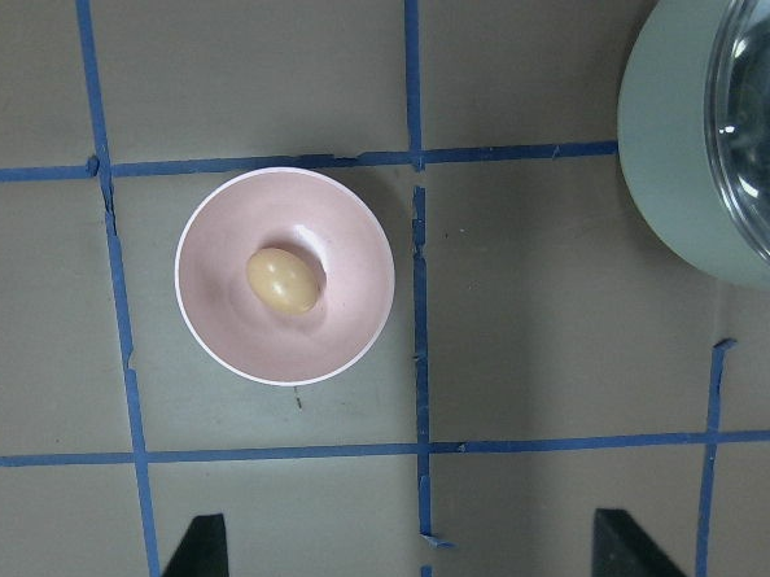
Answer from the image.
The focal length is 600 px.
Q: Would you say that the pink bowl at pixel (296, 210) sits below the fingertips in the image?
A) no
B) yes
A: A
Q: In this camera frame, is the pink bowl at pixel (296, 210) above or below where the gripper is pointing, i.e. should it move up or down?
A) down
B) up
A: B
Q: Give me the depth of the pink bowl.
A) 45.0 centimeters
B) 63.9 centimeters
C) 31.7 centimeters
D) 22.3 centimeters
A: A
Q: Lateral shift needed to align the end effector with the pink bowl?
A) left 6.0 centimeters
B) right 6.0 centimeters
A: A
